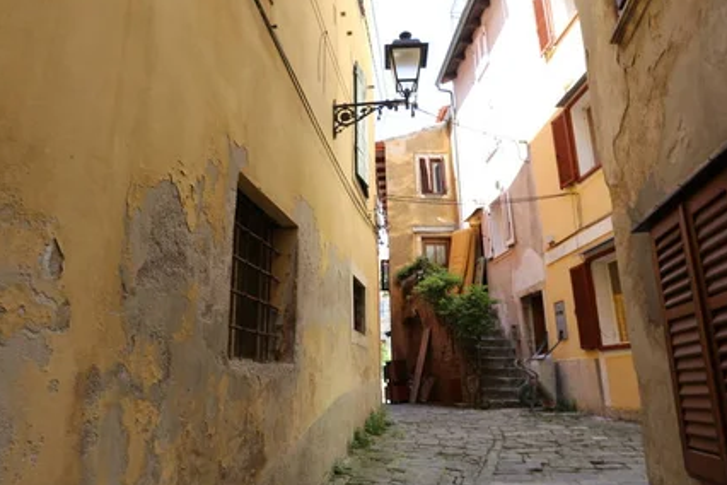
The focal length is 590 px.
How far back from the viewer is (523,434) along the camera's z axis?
8.24 metres

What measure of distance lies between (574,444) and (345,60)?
5.52 m

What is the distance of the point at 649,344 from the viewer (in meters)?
3.94

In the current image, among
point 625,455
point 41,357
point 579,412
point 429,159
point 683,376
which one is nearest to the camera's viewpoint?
point 41,357

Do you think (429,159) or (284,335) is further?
(429,159)

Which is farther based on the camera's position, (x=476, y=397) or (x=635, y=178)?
(x=476, y=397)

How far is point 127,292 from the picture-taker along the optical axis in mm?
2080

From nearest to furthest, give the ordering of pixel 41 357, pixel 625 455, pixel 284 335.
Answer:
pixel 41 357 → pixel 284 335 → pixel 625 455

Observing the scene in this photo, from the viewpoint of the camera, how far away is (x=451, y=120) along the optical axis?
20.2 meters

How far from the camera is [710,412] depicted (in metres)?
3.04

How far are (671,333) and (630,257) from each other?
2.61ft

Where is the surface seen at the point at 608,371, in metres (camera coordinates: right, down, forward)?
(3.90, 2.06, 9.64)

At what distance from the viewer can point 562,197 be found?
11.1m

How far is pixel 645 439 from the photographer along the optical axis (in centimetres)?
411

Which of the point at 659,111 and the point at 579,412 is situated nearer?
the point at 659,111

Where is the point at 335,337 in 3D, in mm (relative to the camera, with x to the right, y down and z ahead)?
(-296, 971, 6020)

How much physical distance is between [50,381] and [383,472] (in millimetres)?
4911

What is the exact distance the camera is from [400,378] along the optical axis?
16.9 m

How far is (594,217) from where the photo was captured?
9.93m

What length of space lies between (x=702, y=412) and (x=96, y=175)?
312 cm

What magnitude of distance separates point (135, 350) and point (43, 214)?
69 centimetres

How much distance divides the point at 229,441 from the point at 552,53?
1045 cm

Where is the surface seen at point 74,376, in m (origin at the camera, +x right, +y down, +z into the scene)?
(-0.88, 0.41, 1.75)
